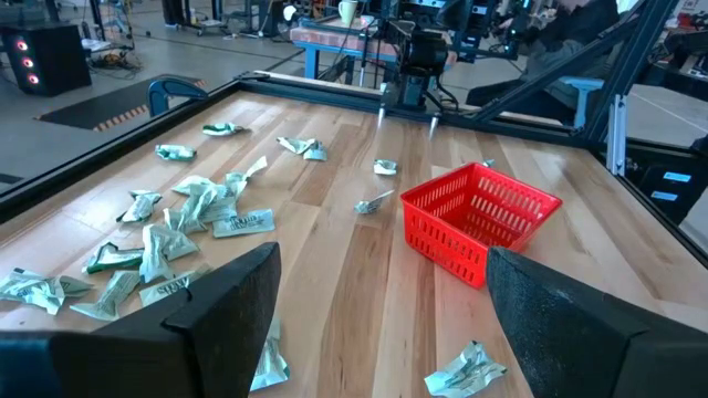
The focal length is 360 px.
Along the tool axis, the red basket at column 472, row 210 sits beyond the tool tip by 12.8in.
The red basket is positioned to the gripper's right.
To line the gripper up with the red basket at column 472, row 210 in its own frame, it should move 5.3in to the right and 4.3in down.
